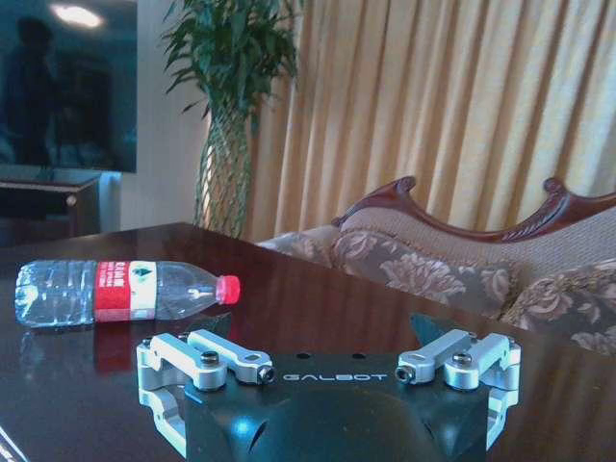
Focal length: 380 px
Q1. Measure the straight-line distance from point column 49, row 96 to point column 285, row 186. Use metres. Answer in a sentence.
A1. Point column 285, row 186 lies at a distance from point column 49, row 96 of about 1.478 m.

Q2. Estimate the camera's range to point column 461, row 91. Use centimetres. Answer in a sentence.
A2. The distance between the lens and point column 461, row 91 is 203.5 cm.

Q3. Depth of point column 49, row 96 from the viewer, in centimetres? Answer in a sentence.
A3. Looking through the camera, point column 49, row 96 is about 201.5 cm away.

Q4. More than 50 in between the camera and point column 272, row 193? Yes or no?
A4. Yes.

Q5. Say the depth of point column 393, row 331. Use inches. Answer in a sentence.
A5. Point column 393, row 331 has a depth from the camera of 16.6 in.

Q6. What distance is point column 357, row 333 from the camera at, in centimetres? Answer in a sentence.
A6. Point column 357, row 333 sits 40.8 cm from the camera.

